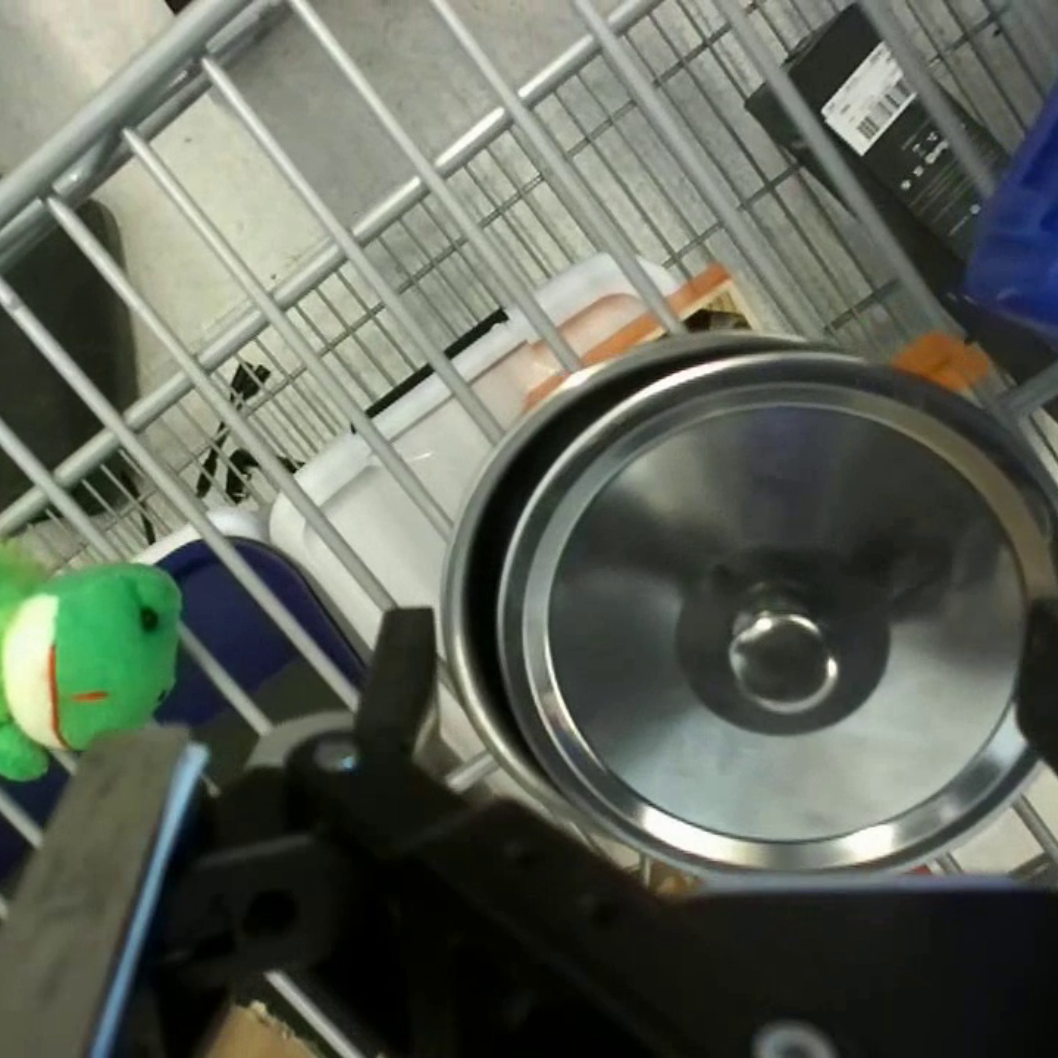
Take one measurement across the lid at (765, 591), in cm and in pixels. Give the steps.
Actual size ≈ 9.8 cm
Edges: (668, 859), (851, 358)
Size in the image = √((851 - 668)² + (859 - 358)²) = 533 px
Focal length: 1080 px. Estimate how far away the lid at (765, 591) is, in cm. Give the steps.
Distance from the camera = focal length × actual size / size in the image = 1080 × 9.8 / 533 = 19.9 cm
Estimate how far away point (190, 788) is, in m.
0.11
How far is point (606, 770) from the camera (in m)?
0.20
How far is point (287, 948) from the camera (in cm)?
11.3
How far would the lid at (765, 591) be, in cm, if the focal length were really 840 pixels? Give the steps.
Distance from the camera = focal length × actual size / size in the image = 840 × 9.8 / 533 = 15.4 cm
